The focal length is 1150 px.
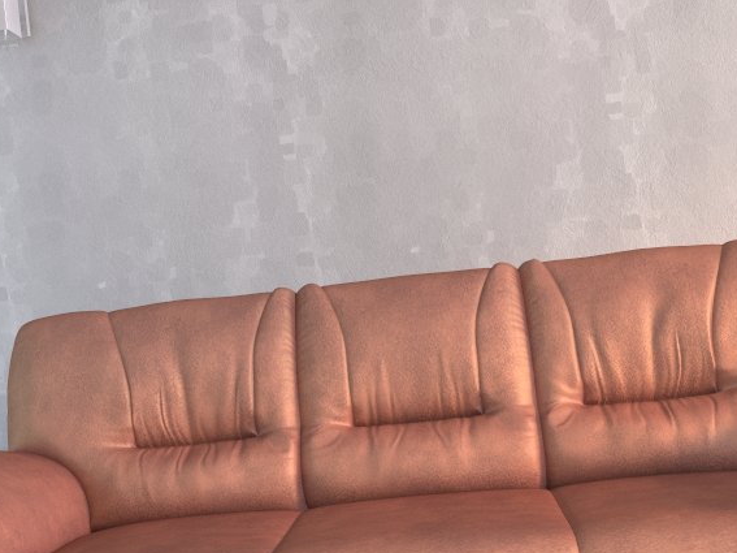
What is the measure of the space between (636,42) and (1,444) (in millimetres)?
2464

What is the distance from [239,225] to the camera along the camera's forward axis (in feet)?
12.5

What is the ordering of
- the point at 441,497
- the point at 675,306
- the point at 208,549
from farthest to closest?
the point at 675,306 → the point at 441,497 → the point at 208,549

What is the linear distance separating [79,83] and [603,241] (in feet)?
5.90

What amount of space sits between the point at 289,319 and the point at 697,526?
1.17m

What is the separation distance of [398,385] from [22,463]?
0.89m

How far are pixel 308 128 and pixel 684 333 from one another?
1.58 metres

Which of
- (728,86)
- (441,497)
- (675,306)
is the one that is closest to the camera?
(441,497)

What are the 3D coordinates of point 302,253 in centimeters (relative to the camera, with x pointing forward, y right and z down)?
(379, -22, -8)

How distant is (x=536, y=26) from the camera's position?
376cm

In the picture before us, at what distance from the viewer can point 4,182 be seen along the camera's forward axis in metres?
3.87

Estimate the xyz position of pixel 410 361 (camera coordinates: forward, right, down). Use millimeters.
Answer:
(2718, 98, 200)

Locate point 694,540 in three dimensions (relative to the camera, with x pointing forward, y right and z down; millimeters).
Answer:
(1984, 560, 454)

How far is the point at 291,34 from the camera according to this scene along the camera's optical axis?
150 inches

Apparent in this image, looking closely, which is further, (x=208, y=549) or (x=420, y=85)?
(x=420, y=85)

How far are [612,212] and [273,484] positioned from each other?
164 centimetres

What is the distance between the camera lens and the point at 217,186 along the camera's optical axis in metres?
3.82

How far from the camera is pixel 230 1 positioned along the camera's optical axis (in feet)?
12.6

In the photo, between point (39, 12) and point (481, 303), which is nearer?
point (481, 303)

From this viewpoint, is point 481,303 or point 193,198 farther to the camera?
point 193,198

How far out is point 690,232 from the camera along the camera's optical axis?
12.2 feet

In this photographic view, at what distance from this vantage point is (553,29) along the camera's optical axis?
3.76 m

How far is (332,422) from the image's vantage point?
8.88 ft
